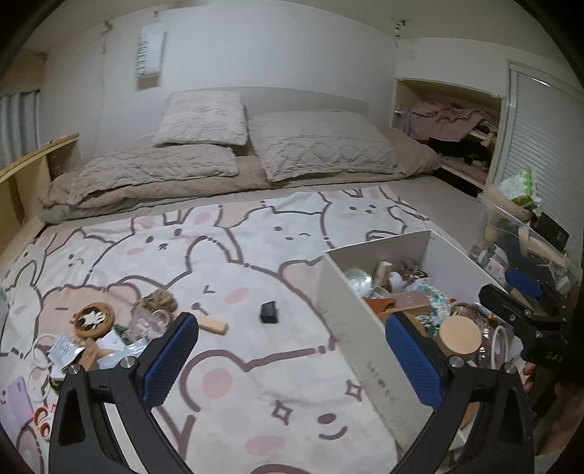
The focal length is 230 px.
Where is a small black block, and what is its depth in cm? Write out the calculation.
Position in the image: (268, 312)
Opposite edges: (268, 301), (269, 323)
Span in the image = √((269 − 268)² + (323 − 301)²) = 22 px
Physical span ≈ 3.5 cm
Distance = focal length × physical span ÷ span in the image = 230 × 3.5 ÷ 22 = 36.6 cm
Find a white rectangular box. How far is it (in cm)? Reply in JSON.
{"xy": [350, 317], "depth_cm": 26.5}
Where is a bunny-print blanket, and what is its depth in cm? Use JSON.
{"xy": [226, 255], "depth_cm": 46.4}
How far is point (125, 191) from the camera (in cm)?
57.9
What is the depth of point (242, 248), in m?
0.485
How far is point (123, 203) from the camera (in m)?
0.595
